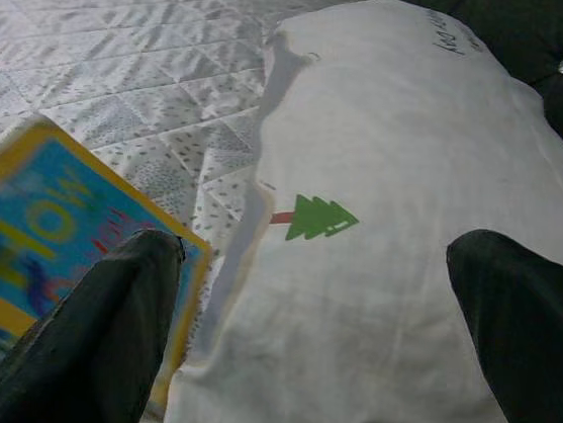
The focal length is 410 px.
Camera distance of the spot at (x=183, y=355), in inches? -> approx. 13.2 in
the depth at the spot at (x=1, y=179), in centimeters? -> approx. 28.8 cm
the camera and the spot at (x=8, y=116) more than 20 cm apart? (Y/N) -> Y
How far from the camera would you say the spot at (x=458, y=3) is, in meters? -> approx. 0.703 m
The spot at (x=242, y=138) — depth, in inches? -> approx. 21.8 in
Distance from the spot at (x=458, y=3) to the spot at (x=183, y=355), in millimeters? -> approx. 711 mm
